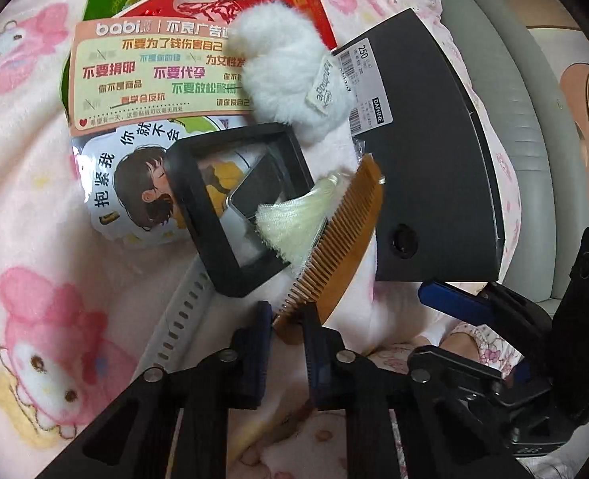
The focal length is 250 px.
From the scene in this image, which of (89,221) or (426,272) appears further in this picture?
(426,272)

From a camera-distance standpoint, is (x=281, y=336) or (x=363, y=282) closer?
(x=281, y=336)

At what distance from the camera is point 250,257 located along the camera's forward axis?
0.105 meters

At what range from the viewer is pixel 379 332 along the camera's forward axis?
0.188m

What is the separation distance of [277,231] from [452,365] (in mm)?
123

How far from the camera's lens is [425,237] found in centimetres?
15.8

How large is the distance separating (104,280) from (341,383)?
97 mm

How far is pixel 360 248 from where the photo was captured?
145 millimetres

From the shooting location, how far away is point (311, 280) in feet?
0.410

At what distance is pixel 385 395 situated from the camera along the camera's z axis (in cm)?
6.1

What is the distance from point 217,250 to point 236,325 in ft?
0.128

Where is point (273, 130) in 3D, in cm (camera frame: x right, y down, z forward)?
(-1.0, -5.2, 10.9)

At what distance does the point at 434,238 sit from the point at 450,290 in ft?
0.132

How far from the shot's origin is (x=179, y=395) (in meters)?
0.060

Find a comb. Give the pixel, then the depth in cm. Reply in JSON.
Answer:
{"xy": [338, 242], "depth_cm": 13.5}

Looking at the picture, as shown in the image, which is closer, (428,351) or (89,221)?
(89,221)

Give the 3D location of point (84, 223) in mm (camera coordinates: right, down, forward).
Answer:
(-82, -8, 70)

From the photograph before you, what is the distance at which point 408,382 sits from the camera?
6.3 cm
